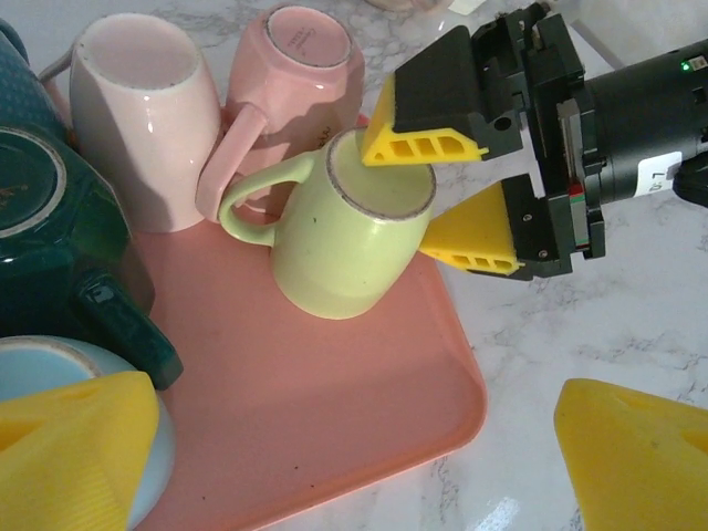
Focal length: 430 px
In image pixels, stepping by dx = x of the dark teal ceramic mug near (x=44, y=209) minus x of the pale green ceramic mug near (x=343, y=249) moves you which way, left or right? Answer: left
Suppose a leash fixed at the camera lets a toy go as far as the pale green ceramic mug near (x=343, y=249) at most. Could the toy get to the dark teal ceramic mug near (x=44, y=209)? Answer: yes
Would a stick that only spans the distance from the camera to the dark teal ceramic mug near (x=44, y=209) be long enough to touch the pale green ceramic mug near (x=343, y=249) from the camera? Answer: no
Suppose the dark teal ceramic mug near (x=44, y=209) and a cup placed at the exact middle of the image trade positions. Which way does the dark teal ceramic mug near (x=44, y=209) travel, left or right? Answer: right
